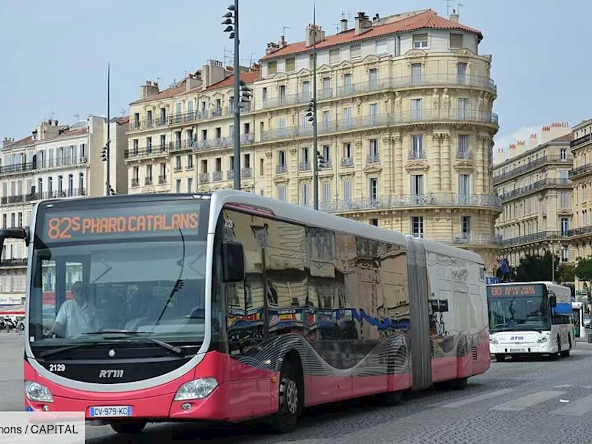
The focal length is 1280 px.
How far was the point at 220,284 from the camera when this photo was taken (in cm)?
1269

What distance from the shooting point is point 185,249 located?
1276 cm

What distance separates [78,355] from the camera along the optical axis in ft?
41.4

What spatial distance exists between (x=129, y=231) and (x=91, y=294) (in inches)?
29.7

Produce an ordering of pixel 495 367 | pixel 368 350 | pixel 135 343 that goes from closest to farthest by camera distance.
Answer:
pixel 135 343 → pixel 368 350 → pixel 495 367

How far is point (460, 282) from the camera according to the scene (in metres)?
24.1

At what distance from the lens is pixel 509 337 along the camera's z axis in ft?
127

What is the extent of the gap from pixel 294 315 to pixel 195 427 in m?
2.16

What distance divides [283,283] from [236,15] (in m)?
14.6

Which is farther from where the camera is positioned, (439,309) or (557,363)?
(557,363)

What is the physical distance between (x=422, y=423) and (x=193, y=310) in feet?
14.6

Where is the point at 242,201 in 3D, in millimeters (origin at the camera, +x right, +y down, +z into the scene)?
(-577, -223, 13683)

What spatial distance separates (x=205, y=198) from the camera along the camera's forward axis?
42.6 feet

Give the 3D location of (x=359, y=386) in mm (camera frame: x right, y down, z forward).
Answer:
(854, 2234, 17353)

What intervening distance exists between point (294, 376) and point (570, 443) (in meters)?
3.21

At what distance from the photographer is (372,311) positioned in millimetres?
18378

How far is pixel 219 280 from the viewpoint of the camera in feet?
41.6

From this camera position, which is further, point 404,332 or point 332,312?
point 404,332

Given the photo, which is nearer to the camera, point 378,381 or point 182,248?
point 182,248

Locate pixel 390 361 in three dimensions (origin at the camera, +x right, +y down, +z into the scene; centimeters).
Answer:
(139, 206, 1900)

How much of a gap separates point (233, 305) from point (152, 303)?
907mm

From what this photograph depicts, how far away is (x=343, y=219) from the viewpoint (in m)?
18.1

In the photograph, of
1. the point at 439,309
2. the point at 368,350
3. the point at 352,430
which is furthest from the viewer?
the point at 439,309
